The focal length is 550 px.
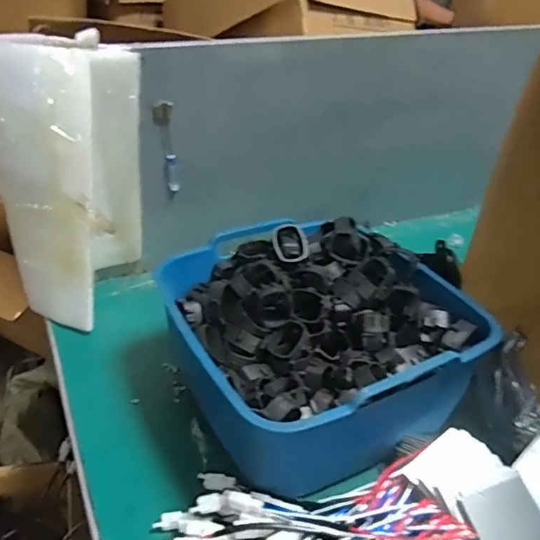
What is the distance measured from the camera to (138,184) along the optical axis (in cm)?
77.7

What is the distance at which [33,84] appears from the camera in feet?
2.119

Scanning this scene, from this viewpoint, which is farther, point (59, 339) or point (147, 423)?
point (59, 339)

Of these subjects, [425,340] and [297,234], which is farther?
[297,234]

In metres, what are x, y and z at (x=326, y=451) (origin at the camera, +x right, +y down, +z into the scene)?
(0.056, 0.181, 0.555)

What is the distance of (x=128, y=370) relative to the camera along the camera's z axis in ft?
2.197

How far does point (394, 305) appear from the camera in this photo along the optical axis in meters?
0.646

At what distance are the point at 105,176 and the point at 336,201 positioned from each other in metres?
0.400

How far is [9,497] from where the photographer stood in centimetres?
83.2

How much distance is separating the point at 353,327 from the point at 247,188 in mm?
341

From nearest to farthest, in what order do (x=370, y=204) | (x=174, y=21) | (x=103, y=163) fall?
(x=103, y=163) → (x=370, y=204) → (x=174, y=21)

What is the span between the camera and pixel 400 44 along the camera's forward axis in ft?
2.816

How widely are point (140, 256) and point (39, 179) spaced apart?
209mm

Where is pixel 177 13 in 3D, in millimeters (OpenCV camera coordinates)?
(-266, -733, 1551)

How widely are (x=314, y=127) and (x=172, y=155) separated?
24.6cm

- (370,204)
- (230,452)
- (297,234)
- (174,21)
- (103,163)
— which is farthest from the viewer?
(174,21)

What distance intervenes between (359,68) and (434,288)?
417 millimetres

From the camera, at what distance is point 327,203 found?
0.947 meters

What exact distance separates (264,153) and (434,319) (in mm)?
418

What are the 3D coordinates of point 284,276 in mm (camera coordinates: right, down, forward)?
(16, 7, 631)

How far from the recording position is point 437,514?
0.463 meters

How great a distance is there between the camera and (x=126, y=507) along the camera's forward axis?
521 millimetres

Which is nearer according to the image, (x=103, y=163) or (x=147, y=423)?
(x=147, y=423)
